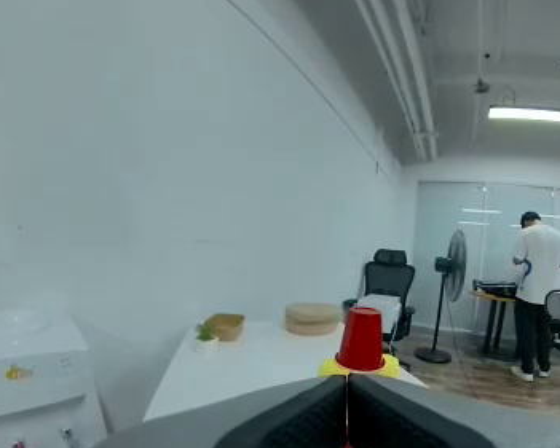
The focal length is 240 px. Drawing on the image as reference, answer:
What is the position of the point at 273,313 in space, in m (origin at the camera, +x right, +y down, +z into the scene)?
(-0.050, 0.501, 1.322)

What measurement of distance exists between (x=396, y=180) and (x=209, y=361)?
3.671 meters

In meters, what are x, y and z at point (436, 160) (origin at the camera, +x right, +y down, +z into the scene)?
(2.504, -1.140, 3.381)

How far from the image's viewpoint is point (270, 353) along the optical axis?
0.664 m

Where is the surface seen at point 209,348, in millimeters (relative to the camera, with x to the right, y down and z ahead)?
(-206, 332, 623)

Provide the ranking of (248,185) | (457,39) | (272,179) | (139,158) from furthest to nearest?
(457,39)
(272,179)
(248,185)
(139,158)

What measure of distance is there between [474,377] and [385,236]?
2.028 m

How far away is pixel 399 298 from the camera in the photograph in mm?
2074

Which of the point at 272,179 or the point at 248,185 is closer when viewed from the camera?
the point at 248,185

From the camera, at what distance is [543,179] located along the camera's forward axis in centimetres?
225.5

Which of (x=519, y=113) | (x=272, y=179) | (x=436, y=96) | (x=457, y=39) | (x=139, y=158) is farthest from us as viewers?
(x=436, y=96)

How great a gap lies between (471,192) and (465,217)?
43.7 centimetres

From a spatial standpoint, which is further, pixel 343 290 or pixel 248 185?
pixel 343 290

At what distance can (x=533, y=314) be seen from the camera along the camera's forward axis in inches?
52.59

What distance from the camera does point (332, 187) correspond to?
6.077 feet

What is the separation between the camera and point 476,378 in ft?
4.681

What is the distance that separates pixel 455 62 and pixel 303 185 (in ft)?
10.142

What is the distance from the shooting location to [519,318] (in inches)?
56.69

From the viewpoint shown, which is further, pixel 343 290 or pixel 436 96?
pixel 436 96

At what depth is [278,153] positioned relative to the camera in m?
1.358

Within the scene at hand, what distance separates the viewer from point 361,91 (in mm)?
2303

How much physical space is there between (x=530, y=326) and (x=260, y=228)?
2.543 meters

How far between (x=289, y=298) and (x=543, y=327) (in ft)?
8.077
